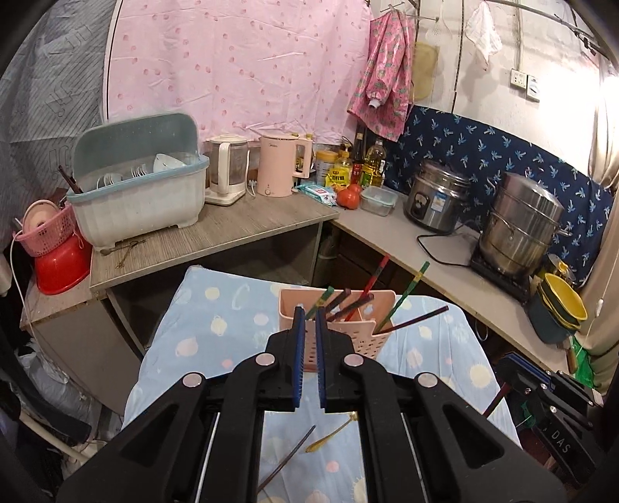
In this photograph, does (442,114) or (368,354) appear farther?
(442,114)

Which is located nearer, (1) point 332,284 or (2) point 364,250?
(2) point 364,250

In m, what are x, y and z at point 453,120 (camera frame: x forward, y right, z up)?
(0.858, 0.689, 0.627)

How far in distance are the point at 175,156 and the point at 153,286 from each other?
533 mm

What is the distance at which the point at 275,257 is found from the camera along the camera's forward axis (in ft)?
3.743

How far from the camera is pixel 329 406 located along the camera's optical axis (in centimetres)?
6.6

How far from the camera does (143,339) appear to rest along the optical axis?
620 millimetres

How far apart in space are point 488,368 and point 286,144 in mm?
904

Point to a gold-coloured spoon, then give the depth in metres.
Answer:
(325, 439), 0.281 metres

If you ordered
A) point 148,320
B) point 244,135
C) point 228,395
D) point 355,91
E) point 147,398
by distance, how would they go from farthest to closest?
point 355,91 > point 244,135 > point 148,320 > point 147,398 > point 228,395

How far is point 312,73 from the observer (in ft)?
2.813

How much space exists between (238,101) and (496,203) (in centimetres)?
98.6

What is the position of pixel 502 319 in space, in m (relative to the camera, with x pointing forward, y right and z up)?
(0.504, 0.560, -0.196)

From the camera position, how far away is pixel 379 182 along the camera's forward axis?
109.2cm

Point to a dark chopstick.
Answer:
(288, 457)

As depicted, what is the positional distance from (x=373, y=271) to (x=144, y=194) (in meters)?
0.831

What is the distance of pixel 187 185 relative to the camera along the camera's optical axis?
0.535 m

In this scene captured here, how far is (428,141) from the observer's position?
3.308ft

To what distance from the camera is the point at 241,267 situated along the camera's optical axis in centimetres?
104.5
